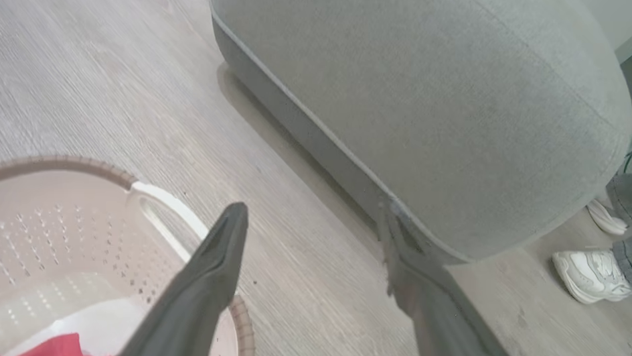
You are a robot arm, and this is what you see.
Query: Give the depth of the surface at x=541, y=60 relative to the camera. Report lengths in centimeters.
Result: Looking through the camera, the surface at x=541, y=60 is about 30.8 centimeters away.
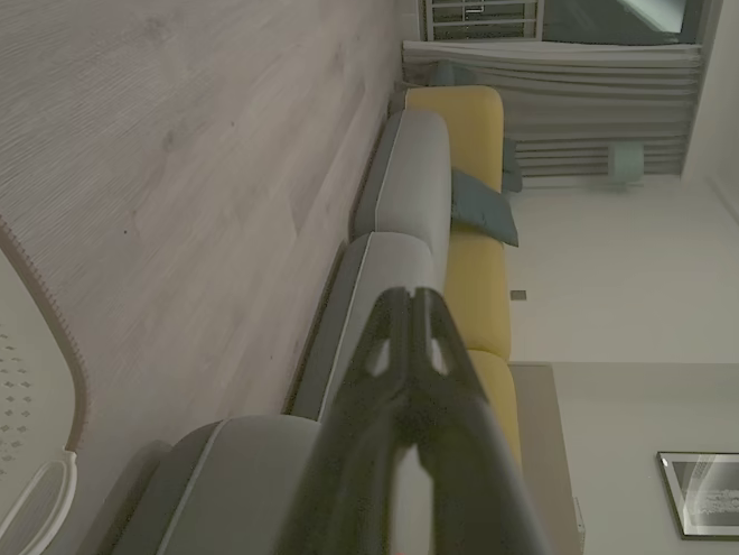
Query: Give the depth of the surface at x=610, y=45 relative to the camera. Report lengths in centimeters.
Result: Looking through the camera, the surface at x=610, y=45 is about 403.3 centimeters away.
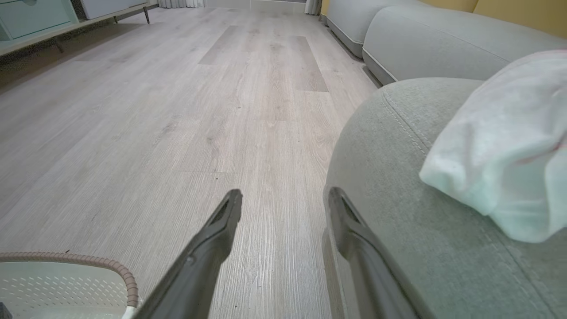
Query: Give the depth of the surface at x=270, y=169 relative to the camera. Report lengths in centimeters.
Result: Looking through the camera, the surface at x=270, y=169 is about 67.5 centimeters away.
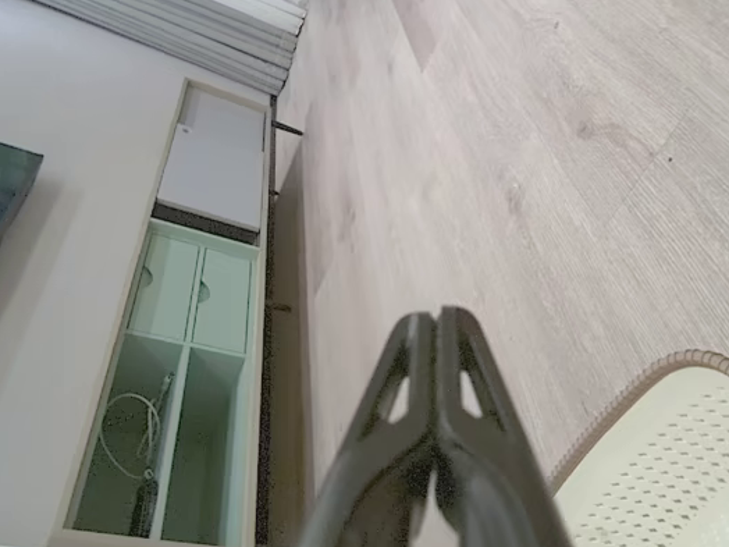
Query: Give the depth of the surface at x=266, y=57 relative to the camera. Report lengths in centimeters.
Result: Looking through the camera, the surface at x=266, y=57 is about 381.1 centimeters away.
